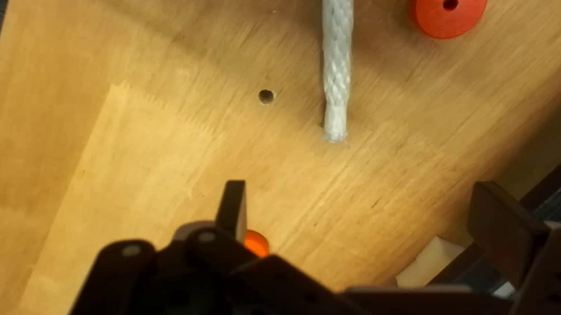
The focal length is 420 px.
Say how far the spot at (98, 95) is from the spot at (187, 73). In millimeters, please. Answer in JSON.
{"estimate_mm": 61}
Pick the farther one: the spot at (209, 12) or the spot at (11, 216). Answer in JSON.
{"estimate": "spot at (11, 216)"}
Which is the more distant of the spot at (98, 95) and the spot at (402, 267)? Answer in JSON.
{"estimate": "spot at (402, 267)"}
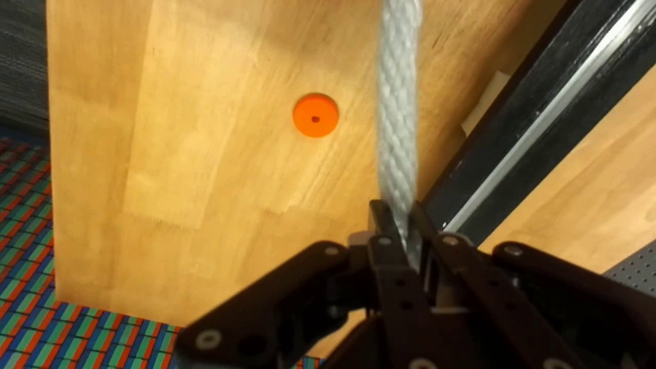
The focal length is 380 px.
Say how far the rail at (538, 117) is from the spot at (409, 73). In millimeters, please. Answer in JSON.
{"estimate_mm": 163}
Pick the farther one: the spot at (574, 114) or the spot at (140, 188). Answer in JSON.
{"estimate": "spot at (140, 188)"}
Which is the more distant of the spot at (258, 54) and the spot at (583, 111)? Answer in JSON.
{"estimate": "spot at (258, 54)"}
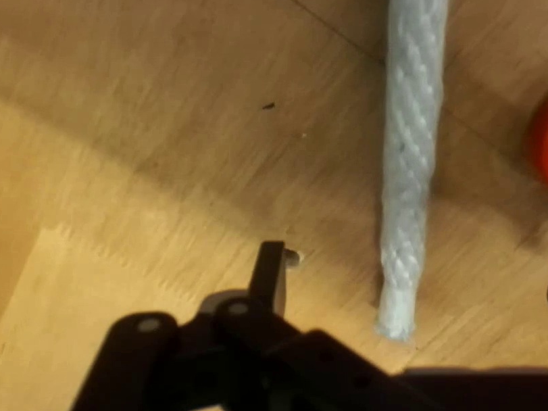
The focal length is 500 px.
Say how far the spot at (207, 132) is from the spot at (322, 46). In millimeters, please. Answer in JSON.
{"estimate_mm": 49}
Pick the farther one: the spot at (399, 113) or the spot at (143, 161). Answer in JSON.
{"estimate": "spot at (143, 161)"}
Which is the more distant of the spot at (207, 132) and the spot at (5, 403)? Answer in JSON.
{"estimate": "spot at (5, 403)"}
